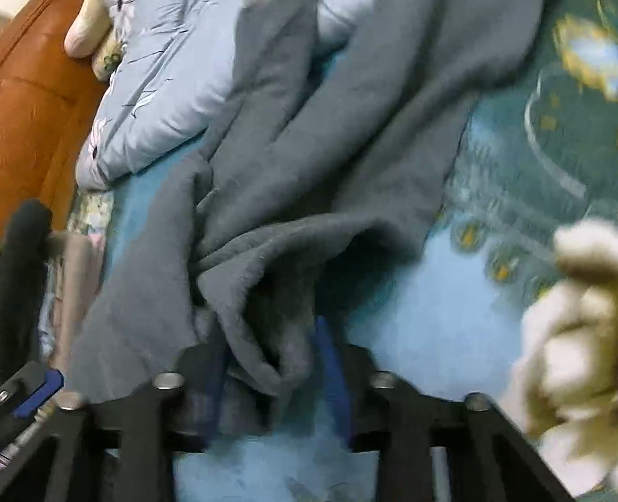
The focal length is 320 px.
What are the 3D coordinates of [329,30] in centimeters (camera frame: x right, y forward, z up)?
(2.6, 25.9, 21.1)

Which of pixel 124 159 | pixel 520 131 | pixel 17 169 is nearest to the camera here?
pixel 520 131

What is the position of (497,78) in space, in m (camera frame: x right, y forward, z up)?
(0.132, 0.170, 0.113)

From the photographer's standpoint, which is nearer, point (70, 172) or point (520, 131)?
point (520, 131)

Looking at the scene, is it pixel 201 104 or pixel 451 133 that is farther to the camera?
pixel 201 104

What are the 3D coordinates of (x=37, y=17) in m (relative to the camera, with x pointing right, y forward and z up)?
(-0.936, 0.601, 0.835)

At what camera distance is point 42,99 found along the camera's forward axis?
68.5 centimetres

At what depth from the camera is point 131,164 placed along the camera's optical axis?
0.48 metres

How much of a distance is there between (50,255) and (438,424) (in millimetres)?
600

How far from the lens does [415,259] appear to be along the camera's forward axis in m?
0.19

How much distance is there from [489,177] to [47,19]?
1.36m

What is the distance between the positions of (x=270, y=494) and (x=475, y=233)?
226 millimetres

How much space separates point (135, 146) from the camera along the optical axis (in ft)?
1.46

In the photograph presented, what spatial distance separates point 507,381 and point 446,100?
0.573 feet

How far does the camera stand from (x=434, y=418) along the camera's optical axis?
0.228 ft

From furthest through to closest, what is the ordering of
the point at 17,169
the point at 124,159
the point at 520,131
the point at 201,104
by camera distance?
the point at 17,169 → the point at 124,159 → the point at 201,104 → the point at 520,131

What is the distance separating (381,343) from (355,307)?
0.03m

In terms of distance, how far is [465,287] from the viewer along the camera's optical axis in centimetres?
17.2

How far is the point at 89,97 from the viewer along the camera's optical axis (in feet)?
2.63

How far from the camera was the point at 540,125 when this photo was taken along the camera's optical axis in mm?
158

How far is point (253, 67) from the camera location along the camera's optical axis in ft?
0.85

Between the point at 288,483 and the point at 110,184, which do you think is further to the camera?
the point at 110,184

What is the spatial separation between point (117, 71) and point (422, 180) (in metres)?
0.76
